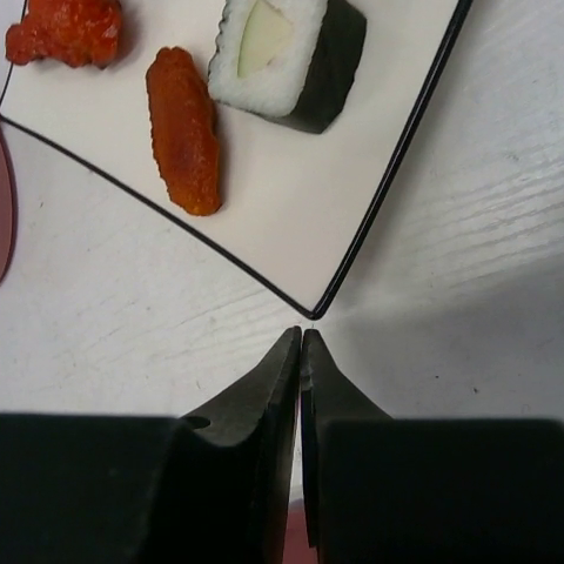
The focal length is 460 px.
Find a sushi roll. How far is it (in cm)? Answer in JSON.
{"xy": [286, 61], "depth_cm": 13.6}
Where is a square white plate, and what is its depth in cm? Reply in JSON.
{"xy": [303, 194], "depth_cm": 17.0}
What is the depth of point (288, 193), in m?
0.17
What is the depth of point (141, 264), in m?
0.23
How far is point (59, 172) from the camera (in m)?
0.26
